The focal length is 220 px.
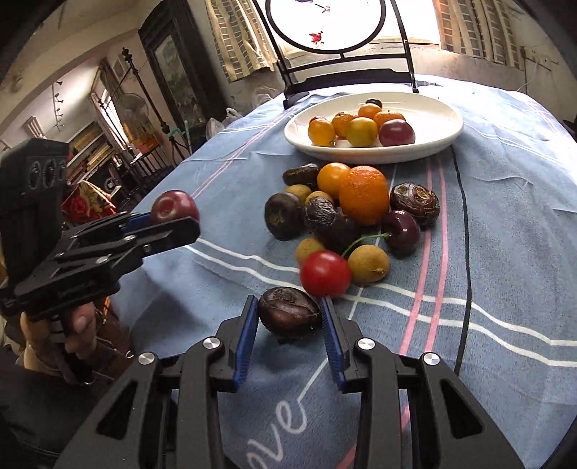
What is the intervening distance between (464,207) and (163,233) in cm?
22.9

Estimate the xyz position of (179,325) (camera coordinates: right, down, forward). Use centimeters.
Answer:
(-8.3, 5.9, 14.4)

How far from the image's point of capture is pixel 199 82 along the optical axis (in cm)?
118.8

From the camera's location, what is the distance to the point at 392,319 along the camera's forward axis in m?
0.11

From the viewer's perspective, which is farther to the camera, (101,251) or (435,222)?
(435,222)

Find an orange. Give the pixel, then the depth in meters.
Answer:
(364, 194), 0.143 meters

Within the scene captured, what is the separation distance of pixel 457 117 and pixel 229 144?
42.6cm

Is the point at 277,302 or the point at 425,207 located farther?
the point at 425,207

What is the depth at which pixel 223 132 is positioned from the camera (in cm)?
49.0

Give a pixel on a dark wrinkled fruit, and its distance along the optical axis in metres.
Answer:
(288,313), 0.105 metres

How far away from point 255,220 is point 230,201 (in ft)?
0.20

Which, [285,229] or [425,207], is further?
[285,229]

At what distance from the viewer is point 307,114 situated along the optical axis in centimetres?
32.9

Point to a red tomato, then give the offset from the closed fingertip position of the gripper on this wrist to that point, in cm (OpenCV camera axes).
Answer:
(325, 273), offset (1.8, -2.1, -0.8)

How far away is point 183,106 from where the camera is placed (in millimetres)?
1429

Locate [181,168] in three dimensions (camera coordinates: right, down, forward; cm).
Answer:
(-24.1, -17.2, 43.1)

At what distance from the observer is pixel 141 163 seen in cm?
272.2

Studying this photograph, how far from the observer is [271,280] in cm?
16.5

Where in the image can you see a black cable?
(466, 230)

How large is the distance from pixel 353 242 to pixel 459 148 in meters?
0.21

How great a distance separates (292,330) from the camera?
0.336ft
